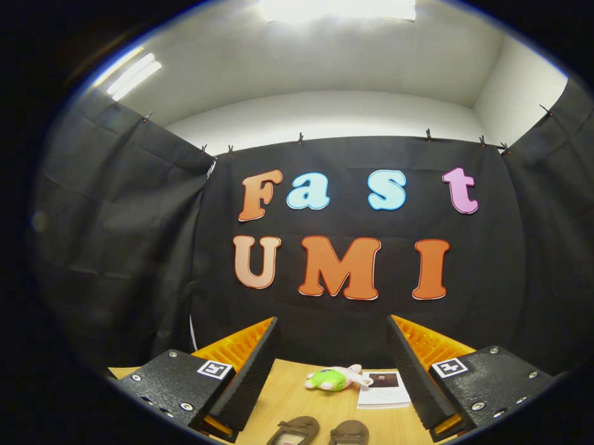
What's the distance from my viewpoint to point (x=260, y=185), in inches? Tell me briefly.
Estimated at 48.6 in.
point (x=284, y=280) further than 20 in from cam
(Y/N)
Y
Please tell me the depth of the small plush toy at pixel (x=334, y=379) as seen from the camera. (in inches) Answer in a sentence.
I'd say 17.1 in.
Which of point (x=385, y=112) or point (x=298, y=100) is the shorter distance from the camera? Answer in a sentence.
Point (x=385, y=112) is closer.
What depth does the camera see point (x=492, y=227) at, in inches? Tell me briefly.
Looks like 24.8 in.
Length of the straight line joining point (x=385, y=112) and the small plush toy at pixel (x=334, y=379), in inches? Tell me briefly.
Best guess: 86.9 in.
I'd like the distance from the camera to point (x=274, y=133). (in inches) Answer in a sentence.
I'd estimate 70.5 in.
